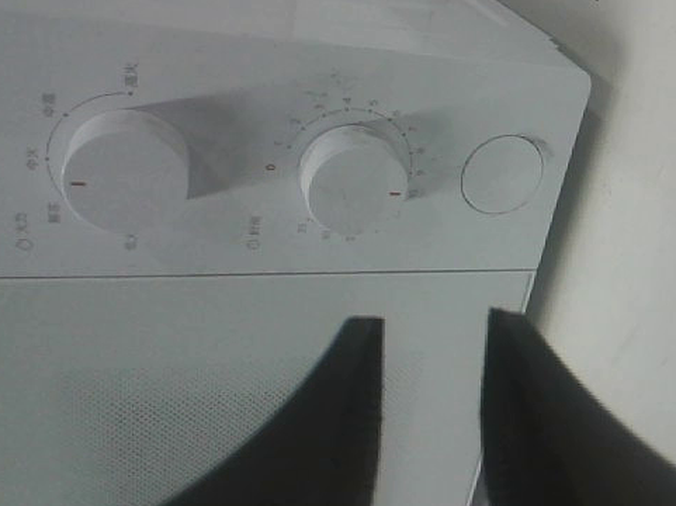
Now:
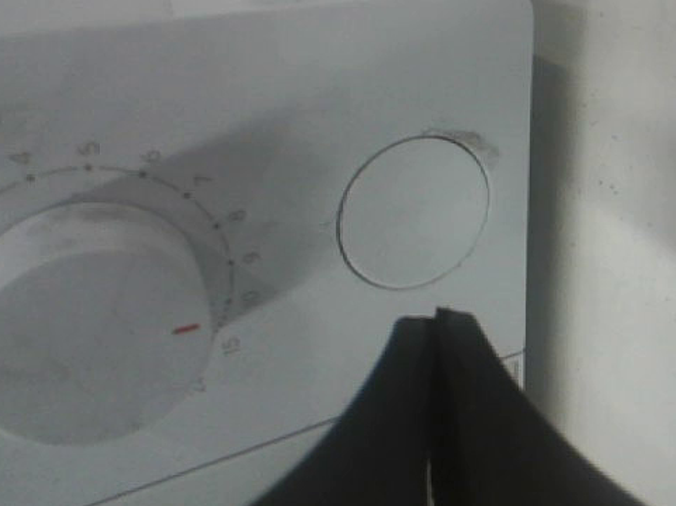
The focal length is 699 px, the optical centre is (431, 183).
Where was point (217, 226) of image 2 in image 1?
[411, 153]
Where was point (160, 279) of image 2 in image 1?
[393, 168]
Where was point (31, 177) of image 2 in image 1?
[347, 109]
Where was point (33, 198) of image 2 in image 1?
[344, 118]
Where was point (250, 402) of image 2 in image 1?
[394, 247]
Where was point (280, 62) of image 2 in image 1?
[463, 83]
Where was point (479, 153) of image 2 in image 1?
[543, 152]
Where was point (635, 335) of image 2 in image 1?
[600, 271]
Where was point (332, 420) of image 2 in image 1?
[427, 272]
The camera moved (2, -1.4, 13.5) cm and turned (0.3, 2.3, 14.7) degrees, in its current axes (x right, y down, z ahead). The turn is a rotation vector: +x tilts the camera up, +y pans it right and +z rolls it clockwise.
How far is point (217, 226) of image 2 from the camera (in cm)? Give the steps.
Match in image 1: (411, 153)
Lens distortion: small
Without the rotation = (411, 153) rotated by (-0.3, -2.3, -14.7) degrees = (377, 166)
Parallax in x = 377 − 217 = 160 px
Pixels from centre = 377 − 431 = -54 px
Depth = (focal length × move right − pixels from centre × move ahead) / parallax = (699 × 2 − (-54) × 13.5) / 160 = (1398 − (-729)) / 160 = 2127 / 160 = 13.3 cm
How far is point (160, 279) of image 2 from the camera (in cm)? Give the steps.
Match in image 1: (393, 168)
Lens distortion: small
Without the rotation = (393, 168) rotated by (-0.3, -2.3, -14.7) degrees = (363, 185)
Parallax in x = 363 − 160 = 203 px
Pixels from centre = 363 − 431 = -68 px
Depth = (focal length × move right − pixels from centre × move ahead) / parallax = (699 × 2 − (-68) × 13.5) / 203 = (1398 − (-918)) / 203 = 2316 / 203 = 11.4 cm
